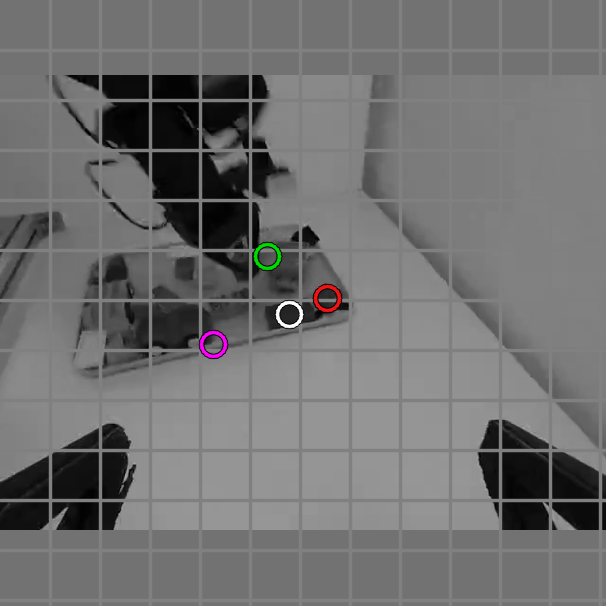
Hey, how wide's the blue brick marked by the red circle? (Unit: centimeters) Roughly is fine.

4 centimetres wide.

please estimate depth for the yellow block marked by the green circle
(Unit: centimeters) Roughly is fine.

It's roughly 56 centimetres from the lens.

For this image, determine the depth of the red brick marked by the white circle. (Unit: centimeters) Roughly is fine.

Approximately 51 centimetres.

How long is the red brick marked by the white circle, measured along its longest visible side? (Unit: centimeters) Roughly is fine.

Around 7 centimetres long.

